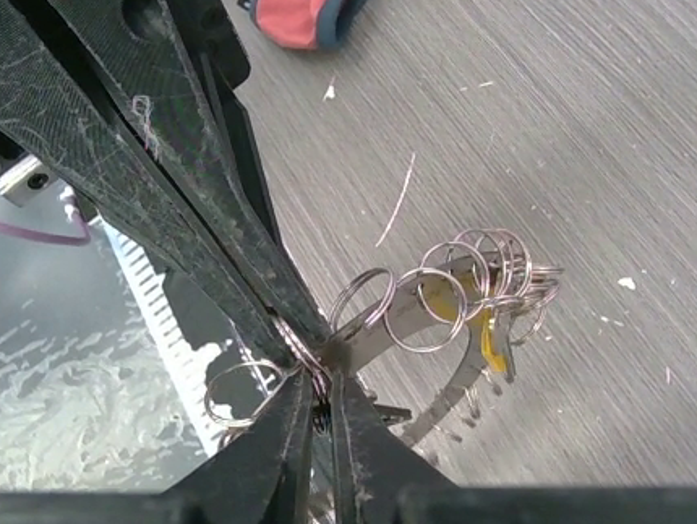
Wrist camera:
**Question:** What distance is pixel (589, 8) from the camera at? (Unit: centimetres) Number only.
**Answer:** 49.0

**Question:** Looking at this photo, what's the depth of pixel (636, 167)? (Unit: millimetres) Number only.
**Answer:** 447

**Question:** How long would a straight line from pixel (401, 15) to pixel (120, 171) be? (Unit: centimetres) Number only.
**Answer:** 46.2

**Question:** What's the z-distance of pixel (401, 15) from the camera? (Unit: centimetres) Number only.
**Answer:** 54.2

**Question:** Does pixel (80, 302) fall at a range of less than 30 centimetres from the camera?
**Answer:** No

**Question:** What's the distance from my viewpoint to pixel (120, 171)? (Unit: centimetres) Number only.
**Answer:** 12.7

